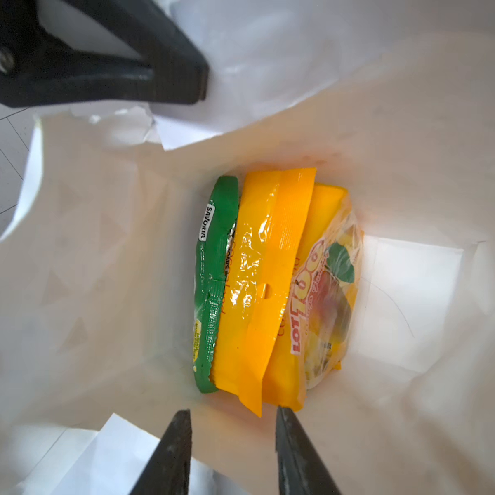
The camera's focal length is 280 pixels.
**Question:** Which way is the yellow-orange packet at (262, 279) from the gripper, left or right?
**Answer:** right

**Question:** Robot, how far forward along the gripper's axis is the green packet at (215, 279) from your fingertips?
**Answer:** about 8.6 cm

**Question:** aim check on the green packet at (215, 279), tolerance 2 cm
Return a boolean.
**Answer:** true

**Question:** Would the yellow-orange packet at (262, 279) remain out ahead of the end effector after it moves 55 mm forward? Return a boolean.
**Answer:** true

